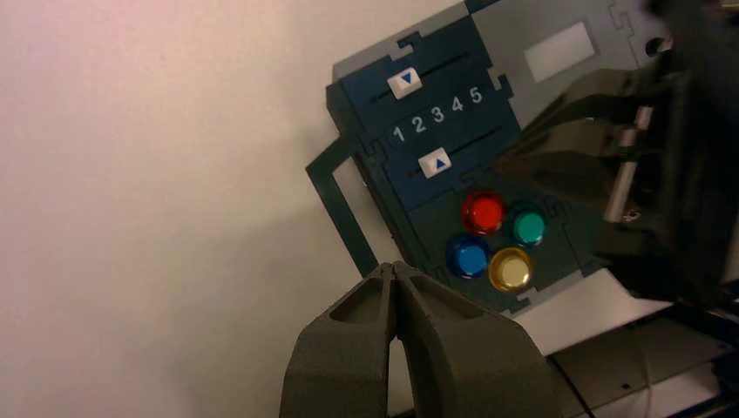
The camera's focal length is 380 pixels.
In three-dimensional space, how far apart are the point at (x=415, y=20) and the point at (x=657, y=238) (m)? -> 0.280 m
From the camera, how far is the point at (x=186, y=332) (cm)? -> 34.5 cm
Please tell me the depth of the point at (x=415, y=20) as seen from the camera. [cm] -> 33.4 cm
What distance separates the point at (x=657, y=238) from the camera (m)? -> 0.126 m
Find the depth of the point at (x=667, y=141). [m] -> 0.137 m
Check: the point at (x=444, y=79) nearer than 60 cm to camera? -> Yes
